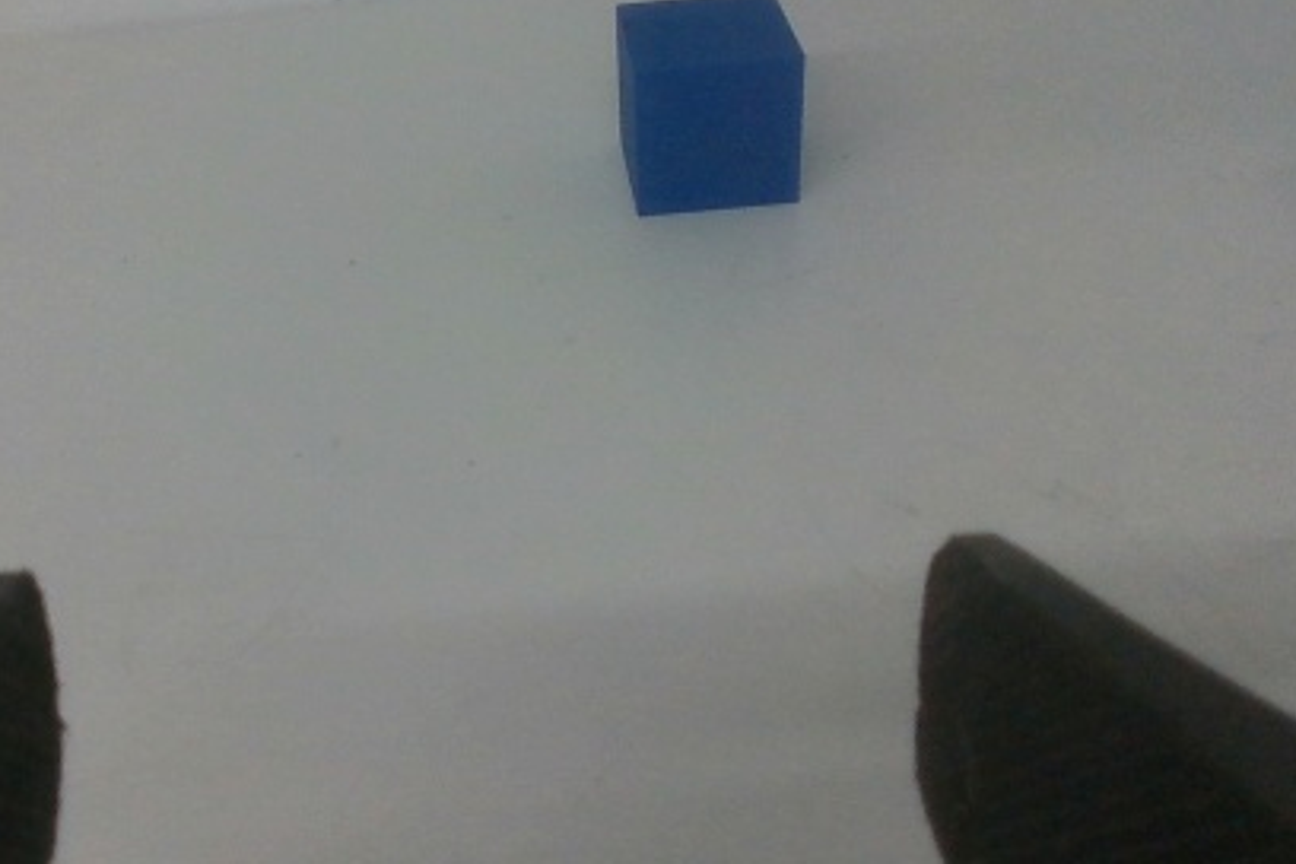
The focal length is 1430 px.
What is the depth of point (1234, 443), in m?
0.336
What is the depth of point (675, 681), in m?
0.298
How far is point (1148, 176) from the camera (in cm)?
43.5
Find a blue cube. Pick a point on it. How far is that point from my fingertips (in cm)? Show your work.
Where the fingertips would meet: pixel (511, 645), depth ≈ 11.9 cm
Blue cube: pixel (709, 49), depth ≈ 42.6 cm
Ahead = object depth − fingertip depth = 42.6 − 11.9 = 30.7 cm
Right of the fingertips ≈ 6.8 cm
Down from the fingertips ≈ -10.3 cm
Total distance = √(ahead² + right² + down²) = √(30.7² + 6.8² + (-10.3)²) = 33.1 cm
